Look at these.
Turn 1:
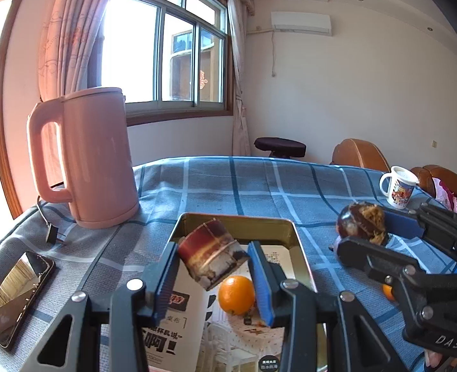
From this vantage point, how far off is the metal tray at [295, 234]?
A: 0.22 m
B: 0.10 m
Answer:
A
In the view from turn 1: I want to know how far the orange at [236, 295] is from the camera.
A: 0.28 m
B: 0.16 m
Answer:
B
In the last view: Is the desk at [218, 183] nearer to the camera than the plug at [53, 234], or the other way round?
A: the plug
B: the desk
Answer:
A
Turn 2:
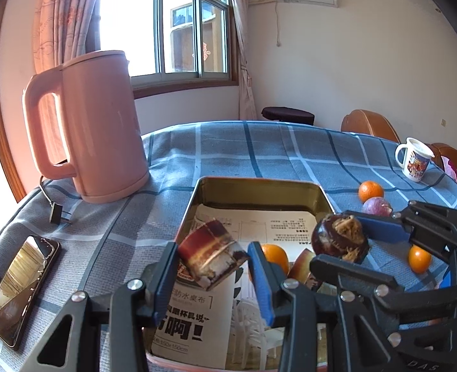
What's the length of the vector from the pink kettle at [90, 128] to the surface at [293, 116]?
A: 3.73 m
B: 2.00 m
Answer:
B
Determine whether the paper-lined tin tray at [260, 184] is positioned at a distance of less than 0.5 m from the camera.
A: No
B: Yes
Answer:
B
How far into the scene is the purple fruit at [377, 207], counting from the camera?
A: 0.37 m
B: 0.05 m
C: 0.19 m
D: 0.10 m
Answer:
C
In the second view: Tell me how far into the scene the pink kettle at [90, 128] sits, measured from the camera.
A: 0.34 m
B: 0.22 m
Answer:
B
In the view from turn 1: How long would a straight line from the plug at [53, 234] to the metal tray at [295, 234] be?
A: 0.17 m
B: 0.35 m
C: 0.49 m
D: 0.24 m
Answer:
B
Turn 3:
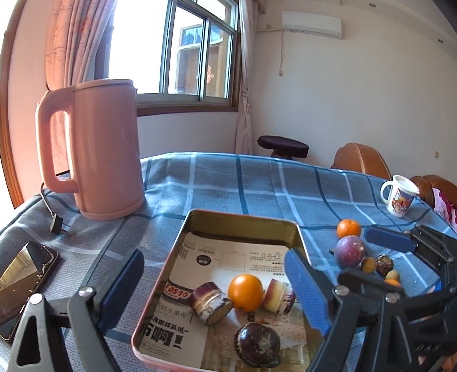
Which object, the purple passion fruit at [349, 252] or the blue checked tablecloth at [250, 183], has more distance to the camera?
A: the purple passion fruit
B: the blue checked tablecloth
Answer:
B
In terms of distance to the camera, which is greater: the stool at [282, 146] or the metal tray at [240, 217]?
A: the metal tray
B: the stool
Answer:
B
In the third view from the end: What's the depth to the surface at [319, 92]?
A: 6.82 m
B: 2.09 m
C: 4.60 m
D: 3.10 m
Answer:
B
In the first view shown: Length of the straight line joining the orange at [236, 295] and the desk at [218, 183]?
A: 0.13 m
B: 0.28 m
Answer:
B
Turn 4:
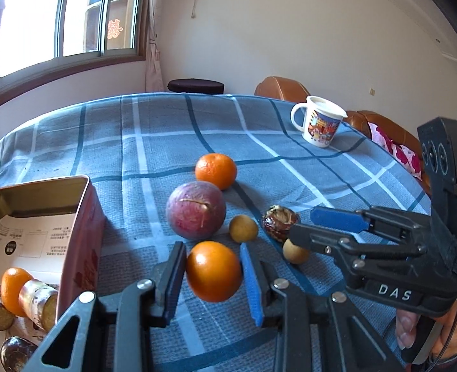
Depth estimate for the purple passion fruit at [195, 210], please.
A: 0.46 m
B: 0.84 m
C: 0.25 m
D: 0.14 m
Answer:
D
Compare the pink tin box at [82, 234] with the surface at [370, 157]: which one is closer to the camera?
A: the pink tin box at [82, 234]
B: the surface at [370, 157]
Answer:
A
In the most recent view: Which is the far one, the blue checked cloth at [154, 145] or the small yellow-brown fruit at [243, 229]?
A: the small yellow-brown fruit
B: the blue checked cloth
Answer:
B
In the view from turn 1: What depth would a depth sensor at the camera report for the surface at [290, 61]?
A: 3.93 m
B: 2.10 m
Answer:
B
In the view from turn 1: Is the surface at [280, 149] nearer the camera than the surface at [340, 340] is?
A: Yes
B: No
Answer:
B
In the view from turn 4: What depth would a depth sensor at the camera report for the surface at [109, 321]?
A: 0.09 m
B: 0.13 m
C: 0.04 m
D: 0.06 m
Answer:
D
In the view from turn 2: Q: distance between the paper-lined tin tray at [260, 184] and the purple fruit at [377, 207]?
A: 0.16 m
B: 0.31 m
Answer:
A
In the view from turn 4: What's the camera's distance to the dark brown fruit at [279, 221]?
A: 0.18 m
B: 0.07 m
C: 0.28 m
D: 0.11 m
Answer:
A
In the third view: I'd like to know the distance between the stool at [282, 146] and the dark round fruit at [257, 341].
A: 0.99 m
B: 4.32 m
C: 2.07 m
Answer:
C
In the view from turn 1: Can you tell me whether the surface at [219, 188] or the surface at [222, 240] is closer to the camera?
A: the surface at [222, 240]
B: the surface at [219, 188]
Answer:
A
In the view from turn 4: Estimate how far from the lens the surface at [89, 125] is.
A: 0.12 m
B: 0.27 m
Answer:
B
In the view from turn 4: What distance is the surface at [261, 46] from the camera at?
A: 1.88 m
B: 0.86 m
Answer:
A
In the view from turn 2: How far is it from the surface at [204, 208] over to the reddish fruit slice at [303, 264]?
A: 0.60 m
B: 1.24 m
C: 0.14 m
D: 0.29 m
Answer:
C
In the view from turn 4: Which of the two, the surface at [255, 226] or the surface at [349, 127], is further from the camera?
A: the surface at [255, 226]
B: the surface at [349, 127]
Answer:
B
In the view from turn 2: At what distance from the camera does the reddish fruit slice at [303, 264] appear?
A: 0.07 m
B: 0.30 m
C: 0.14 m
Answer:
C
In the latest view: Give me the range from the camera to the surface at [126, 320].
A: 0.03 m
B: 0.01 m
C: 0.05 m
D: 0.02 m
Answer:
C
